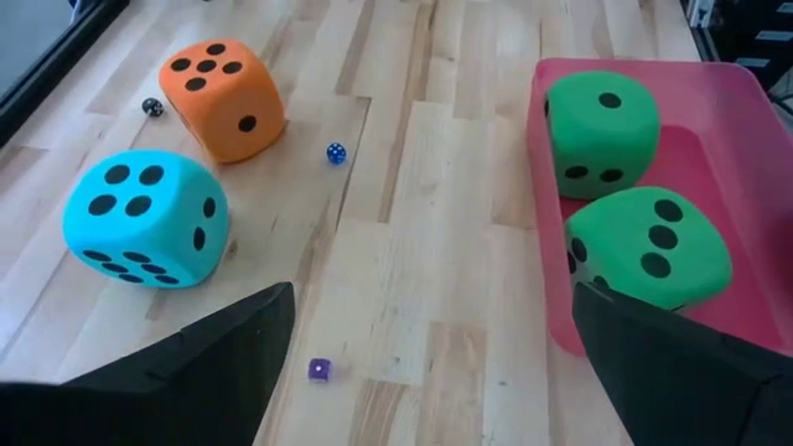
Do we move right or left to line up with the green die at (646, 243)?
right

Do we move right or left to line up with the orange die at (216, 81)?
left

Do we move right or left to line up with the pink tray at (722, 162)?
right

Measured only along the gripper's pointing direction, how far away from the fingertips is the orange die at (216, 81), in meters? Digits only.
0.251

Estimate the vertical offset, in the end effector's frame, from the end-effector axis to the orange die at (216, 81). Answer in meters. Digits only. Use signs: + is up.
0.056

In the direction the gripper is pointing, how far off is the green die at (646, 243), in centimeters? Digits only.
12.8

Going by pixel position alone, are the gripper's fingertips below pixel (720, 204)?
Yes.

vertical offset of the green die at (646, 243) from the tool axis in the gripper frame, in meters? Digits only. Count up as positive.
-0.037

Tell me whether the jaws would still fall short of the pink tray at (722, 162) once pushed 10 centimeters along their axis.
Yes.

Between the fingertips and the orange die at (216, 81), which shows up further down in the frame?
The fingertips.

